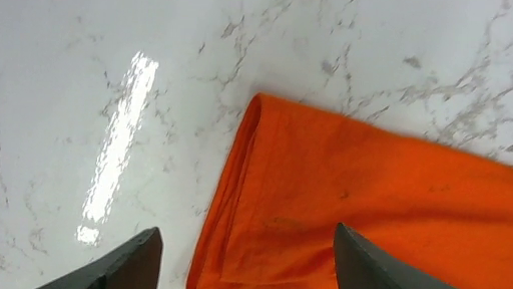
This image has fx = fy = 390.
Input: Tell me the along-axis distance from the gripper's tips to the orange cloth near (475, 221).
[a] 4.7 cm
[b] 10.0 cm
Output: [b]
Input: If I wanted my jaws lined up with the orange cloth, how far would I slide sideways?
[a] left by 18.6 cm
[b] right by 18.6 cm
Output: [b]
